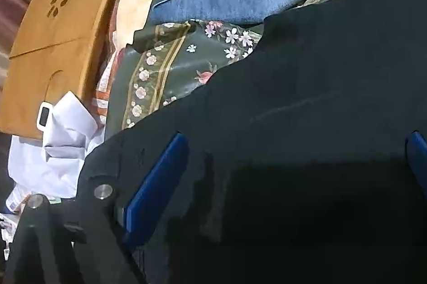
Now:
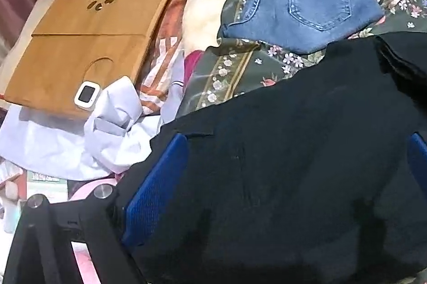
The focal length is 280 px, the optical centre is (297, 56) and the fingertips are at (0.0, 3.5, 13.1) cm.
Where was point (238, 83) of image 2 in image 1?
[165, 86]
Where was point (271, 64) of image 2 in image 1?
[209, 49]
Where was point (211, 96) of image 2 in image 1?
[135, 109]
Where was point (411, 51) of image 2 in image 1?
[389, 22]
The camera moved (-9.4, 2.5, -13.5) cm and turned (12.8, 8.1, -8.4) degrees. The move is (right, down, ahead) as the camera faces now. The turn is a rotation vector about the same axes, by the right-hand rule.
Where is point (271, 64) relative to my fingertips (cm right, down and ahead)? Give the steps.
Same point in image 1: (209, 49)
Lens distortion: small
Corrected for the turn = (209, 49) rotated by (-12.8, -8.1, 8.4) degrees = (159, 97)
Disparity in x = 159 − 271 = -112 px
Pixels from centre = 159 − 297 = -138 px
Depth = (focal length × move right − pixels from centre × move ahead) / disparity = (280 × (-9.4) − (-138) × (-13.5)) / (-112) = (-2632 − 1863) / (-112) = -4495 / (-112) = 40.1 cm
Right of the camera = (x − centre x) × depth / focal length = (271 − 297) × 40.1 / 280 = -3.7 cm
Down from the camera = (y − centre y) × depth / focal length = (64 − 56) × 40.1 / 280 = 1.1 cm
Offset = (right, down, depth) − fingertips = (-3.7, 1.1, 40.1) − (0.0, 3.5, 13.1) = (-3.7, -2.4, 27.0) cm
Between the fingers? no
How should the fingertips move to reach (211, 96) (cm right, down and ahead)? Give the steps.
Same point in image 1: (135, 109)
Lens distortion: too large to triangulate
Depth ≈ 33.4 cm
Right of the camera ≈ -10.8 cm
Down from the camera ≈ 5.0 cm
Offset = (right, down, depth) − fingertips = (-10.8, 5.0, 33.4) − (0.0, 3.5, 13.1) = (-10.8, 1.5, 20.3) cm
Between the fingers? no
